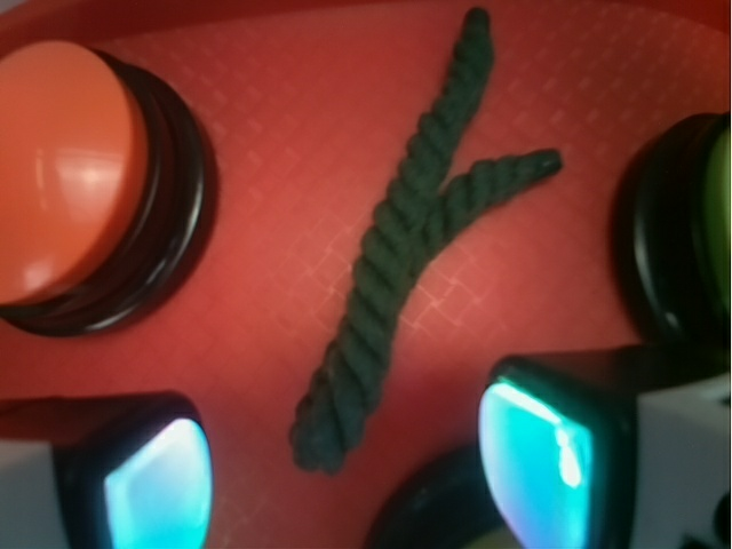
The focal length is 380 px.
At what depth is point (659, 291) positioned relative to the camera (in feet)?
0.294

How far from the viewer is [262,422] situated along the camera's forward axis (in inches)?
4.15

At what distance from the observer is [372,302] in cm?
9.0

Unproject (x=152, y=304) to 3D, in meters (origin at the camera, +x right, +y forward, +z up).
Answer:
(-0.055, 0.105, -0.007)

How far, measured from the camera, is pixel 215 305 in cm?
11.0

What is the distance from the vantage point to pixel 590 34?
0.377 ft

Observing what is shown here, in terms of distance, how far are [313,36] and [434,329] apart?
10.1 cm

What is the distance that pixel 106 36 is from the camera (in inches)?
4.79

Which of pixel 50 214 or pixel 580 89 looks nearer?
pixel 50 214

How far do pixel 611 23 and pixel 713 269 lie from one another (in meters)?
0.093

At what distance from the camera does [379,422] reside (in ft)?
0.337

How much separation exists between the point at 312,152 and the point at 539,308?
80 millimetres

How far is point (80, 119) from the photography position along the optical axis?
3.30 inches

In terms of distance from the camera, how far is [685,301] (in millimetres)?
84

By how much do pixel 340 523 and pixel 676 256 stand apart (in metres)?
0.110

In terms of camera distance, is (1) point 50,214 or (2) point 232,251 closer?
(1) point 50,214

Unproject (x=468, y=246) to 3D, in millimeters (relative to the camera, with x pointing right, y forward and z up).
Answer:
(34, 107, 10)

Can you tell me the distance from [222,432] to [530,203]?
0.111 metres

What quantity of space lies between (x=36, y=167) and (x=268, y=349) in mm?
73

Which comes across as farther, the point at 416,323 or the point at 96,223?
the point at 416,323

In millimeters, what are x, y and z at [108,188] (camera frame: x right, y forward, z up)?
(-54, 83, 21)
